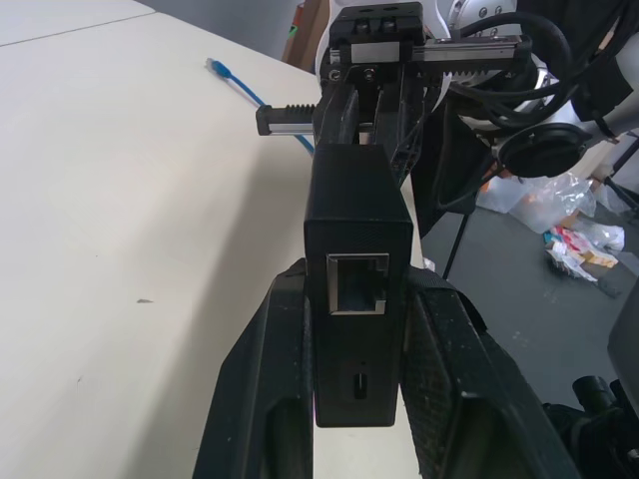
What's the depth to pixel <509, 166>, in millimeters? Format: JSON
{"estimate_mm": 328}
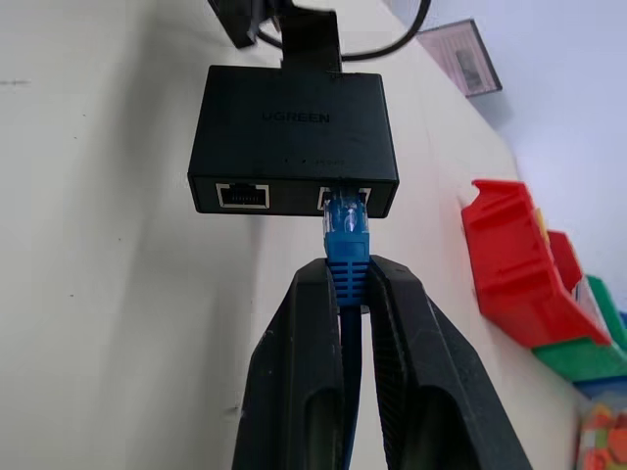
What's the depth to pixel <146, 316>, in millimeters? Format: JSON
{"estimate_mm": 147}
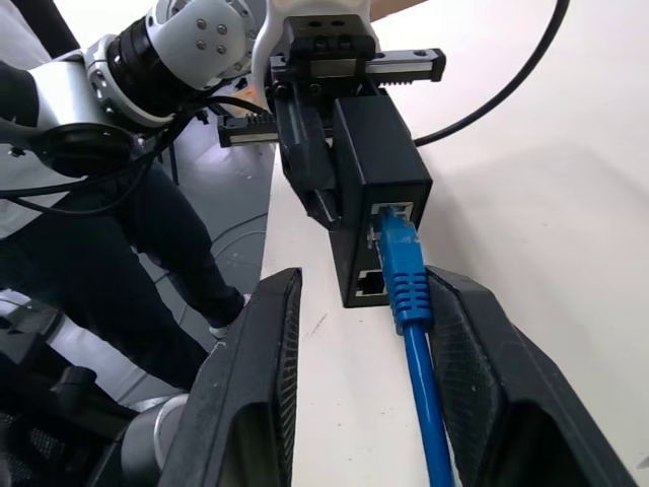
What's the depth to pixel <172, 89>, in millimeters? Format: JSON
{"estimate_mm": 238}
